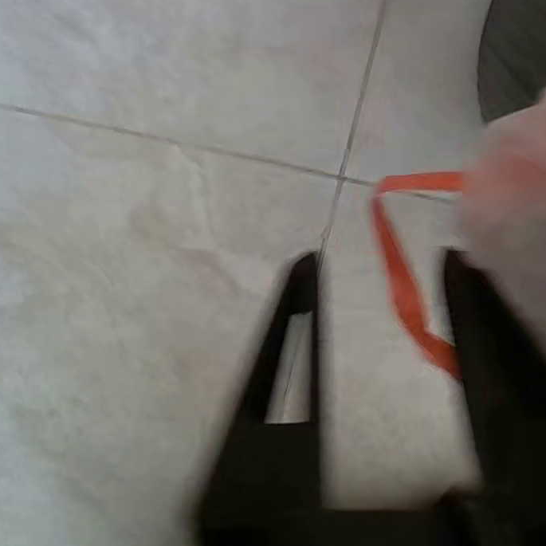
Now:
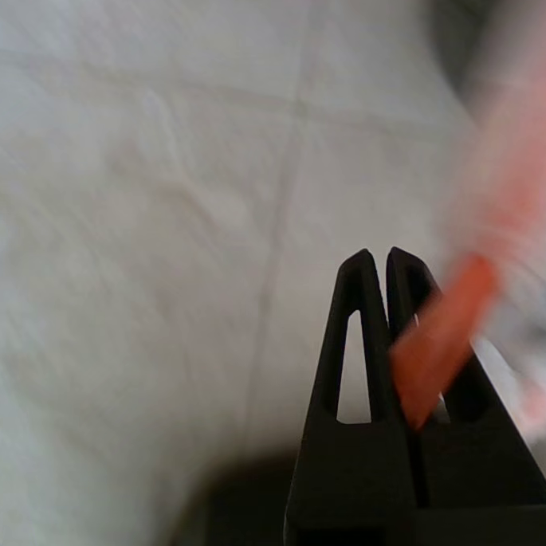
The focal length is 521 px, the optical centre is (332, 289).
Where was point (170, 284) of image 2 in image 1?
[189, 345]
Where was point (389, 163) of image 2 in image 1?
[431, 237]
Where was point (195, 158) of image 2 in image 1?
[223, 221]
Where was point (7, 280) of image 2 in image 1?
[20, 333]
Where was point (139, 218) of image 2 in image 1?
[160, 278]
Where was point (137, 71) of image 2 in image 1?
[167, 132]
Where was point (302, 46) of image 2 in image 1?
[345, 114]
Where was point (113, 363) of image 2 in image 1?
[124, 419]
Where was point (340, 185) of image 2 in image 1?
[377, 256]
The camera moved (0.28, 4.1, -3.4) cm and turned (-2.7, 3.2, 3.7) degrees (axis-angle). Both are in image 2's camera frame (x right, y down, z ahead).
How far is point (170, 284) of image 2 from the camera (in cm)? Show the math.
In image 1: (189, 345)
Lens distortion: small
Corrected for the turn = (189, 345) rotated by (2.7, -3.2, -3.7) degrees = (161, 331)
Shift in y = 331 - 284 = 47 px
Pixels from centre = 331 - 289 = 42 px
Depth = (focal length * move down - pixels from centre * move ahead) / shift = (521 * 4.1 - 42 * (-3.4)) / 47 = (2136.1 - (-142.8)) / 47 = 2278.9 / 47 = 48.5 cm
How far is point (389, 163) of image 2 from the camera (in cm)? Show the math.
In image 1: (431, 237)
Lens distortion: small
Corrected for the turn = (431, 237) rotated by (2.7, -3.2, -3.7) degrees = (397, 207)
Shift in y = 207 - 163 = 44 px
Pixels from centre = 207 - 289 = -82 px
Depth = (focal length * move down - pixels from centre * move ahead) / shift = (521 * 4.1 - (-82) * (-3.4)) / 44 = (2136.1 - 278.8) / 44 = 1857.3 / 44 = 42.2 cm
